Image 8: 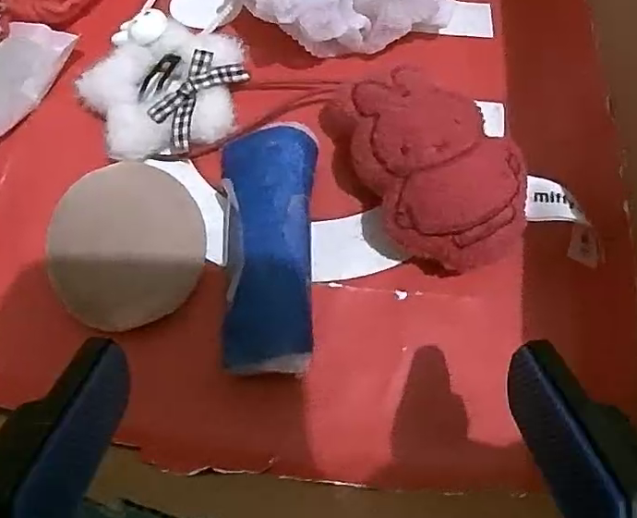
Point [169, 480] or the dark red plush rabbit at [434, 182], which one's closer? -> point [169, 480]
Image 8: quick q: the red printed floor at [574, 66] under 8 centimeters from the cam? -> no
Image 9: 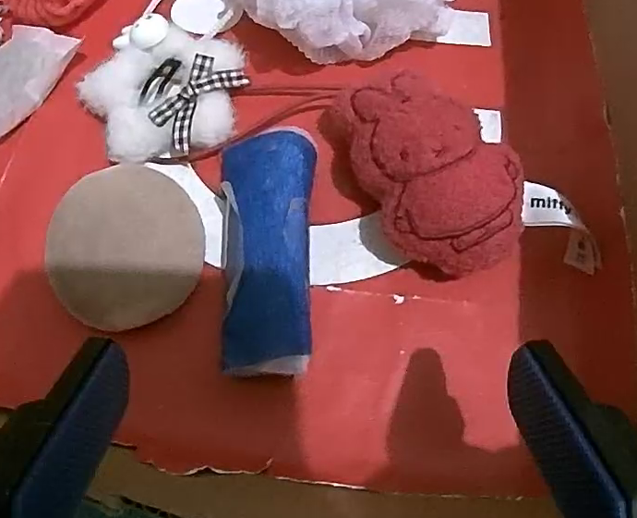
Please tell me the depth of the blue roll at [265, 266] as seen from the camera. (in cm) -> 16 centimeters
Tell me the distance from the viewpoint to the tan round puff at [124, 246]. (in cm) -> 17 centimeters
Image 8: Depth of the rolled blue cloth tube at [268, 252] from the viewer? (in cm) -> 16 centimeters
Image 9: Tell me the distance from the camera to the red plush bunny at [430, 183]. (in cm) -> 15 centimeters
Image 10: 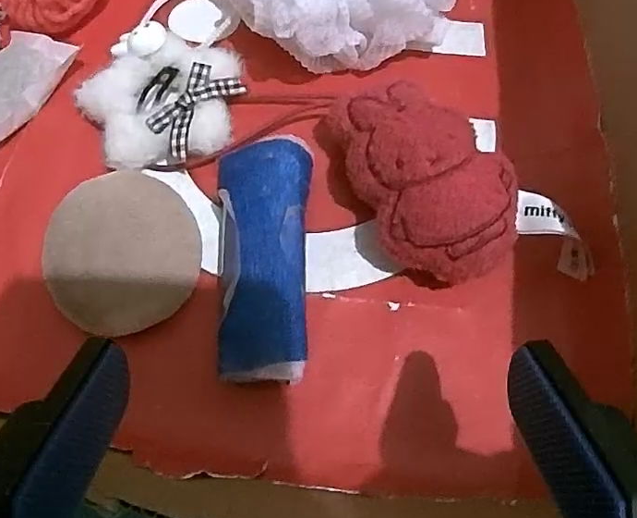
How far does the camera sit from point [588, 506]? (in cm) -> 7 centimeters
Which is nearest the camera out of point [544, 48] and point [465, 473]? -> point [465, 473]
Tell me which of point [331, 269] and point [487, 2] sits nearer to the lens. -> point [331, 269]
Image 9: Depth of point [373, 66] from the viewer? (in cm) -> 21 centimeters
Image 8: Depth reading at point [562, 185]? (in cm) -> 17 centimeters
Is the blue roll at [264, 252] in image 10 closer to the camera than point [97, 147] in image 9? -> yes
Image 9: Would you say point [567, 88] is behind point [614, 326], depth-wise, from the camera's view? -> yes
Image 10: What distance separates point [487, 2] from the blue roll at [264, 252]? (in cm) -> 16 centimeters
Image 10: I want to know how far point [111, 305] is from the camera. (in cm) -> 16 centimeters
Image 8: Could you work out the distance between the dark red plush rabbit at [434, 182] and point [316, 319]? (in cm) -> 5 centimeters
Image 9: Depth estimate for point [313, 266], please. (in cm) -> 17 centimeters
